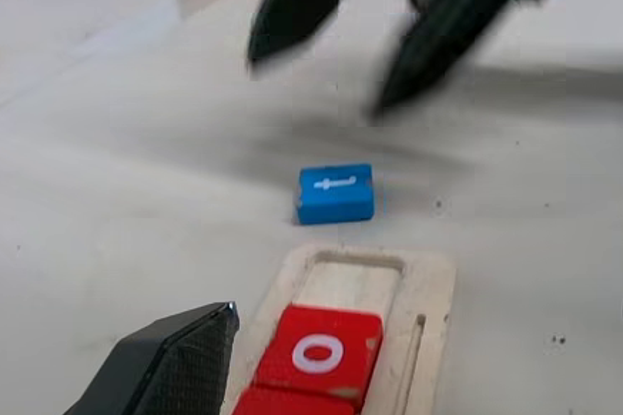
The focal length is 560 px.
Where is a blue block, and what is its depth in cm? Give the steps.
Location: (337, 193)
Edges: (297, 197), (373, 191)
Apparent size = √((373 − 297)² + (197 − 191)²) = 76 px
Actual size ≈ 3.0 cm
Distance from the camera = focal length × actual size ÷ apparent size = 560 × 3.0 ÷ 76 = 22.1 cm
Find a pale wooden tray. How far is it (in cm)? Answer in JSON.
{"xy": [401, 285], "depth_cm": 19.5}
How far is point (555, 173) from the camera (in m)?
0.251
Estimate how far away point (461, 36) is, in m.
0.188
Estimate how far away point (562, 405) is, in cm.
16.0
